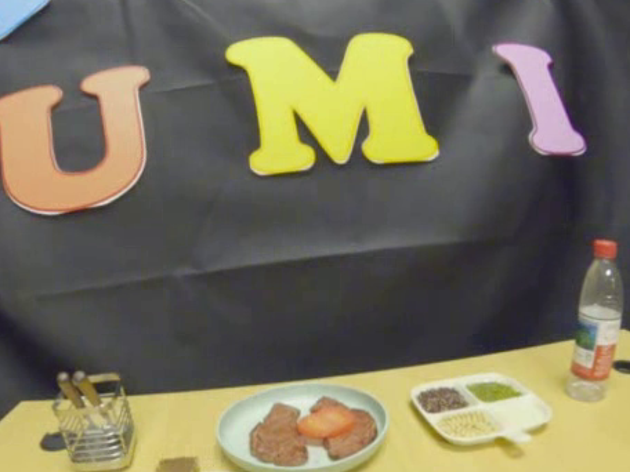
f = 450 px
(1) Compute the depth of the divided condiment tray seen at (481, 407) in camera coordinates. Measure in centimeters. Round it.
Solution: 50cm
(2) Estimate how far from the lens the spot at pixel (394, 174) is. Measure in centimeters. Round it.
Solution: 83cm
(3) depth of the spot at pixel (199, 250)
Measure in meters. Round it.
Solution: 0.76m
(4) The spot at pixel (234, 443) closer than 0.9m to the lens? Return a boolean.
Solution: true
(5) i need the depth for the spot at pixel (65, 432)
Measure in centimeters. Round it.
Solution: 39cm
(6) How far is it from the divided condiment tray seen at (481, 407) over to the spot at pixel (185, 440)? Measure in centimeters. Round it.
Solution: 39cm
